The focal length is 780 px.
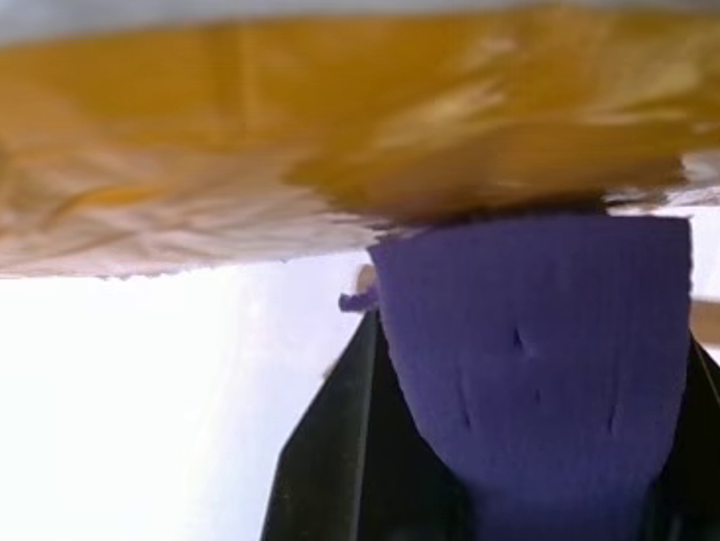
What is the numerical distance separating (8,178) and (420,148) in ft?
0.093

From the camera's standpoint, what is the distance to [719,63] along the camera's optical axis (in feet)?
0.135

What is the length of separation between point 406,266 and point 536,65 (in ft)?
0.065

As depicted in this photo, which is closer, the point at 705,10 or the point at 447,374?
the point at 705,10

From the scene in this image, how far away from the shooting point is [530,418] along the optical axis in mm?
61

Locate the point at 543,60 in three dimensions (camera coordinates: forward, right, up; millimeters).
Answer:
(41, 10, 12)

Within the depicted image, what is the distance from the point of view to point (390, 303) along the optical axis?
0.192ft

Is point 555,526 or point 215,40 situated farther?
point 555,526

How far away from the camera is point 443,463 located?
6.2cm

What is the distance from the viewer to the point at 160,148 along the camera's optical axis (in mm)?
50

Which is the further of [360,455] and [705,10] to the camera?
[360,455]

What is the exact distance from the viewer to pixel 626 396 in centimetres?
5.9

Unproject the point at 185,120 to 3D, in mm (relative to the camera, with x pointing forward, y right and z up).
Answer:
(47, -10, 9)

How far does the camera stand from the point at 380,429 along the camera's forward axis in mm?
63

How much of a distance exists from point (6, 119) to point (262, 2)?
1.8 cm

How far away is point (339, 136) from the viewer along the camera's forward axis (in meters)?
0.049

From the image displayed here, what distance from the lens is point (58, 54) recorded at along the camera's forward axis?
0.043m

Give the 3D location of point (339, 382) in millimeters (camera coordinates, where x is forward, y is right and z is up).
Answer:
(69, -2, -10)

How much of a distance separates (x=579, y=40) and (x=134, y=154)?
0.028m

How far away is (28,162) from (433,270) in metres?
0.028
